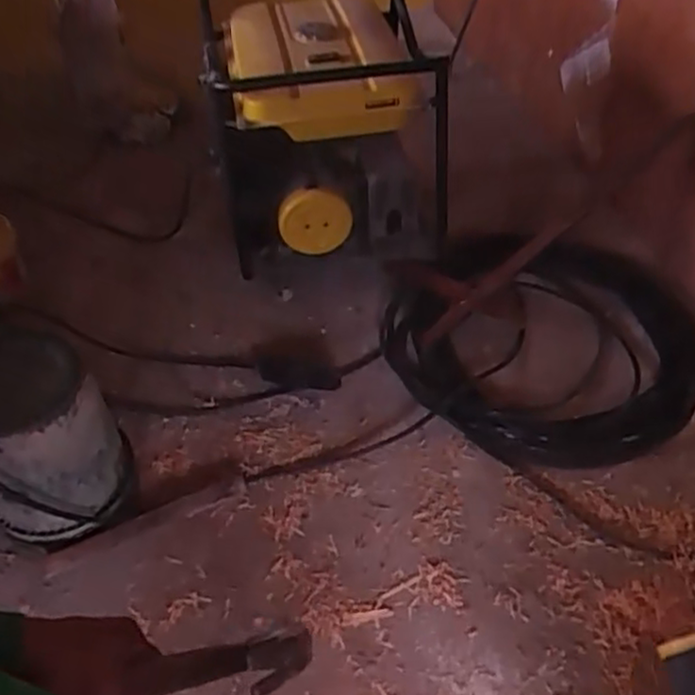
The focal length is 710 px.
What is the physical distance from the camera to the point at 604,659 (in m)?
1.30

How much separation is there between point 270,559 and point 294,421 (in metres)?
0.35

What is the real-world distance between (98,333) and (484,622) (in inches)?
52.59

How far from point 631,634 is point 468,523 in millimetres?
379

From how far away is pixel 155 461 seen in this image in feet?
5.41

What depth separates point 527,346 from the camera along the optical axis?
180.7 centimetres

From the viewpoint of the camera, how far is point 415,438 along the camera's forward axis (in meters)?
1.69

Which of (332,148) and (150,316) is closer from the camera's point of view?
(332,148)

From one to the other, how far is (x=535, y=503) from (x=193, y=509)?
29.42 inches

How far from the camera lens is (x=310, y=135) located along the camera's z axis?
1.68 meters

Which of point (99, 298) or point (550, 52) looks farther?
point (550, 52)

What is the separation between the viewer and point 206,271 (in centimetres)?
207.6

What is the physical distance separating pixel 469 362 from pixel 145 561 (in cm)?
92.1

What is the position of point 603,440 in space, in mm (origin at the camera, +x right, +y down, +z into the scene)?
(588, 215, 1617)

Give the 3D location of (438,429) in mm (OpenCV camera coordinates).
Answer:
(218, 197, 1699)

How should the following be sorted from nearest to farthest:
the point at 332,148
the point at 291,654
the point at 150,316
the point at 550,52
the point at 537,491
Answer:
the point at 291,654 < the point at 537,491 < the point at 332,148 < the point at 150,316 < the point at 550,52

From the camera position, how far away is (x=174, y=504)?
61.03 inches

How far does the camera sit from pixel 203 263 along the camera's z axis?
2.09 m

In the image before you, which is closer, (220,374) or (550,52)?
(220,374)

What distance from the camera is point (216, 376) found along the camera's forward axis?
1817 mm

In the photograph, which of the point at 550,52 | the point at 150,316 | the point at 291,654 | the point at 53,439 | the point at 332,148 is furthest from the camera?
the point at 550,52

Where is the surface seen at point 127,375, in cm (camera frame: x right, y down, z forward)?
(-55.8, 7.2, 181.4)

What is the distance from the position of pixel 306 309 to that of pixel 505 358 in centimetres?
56.3
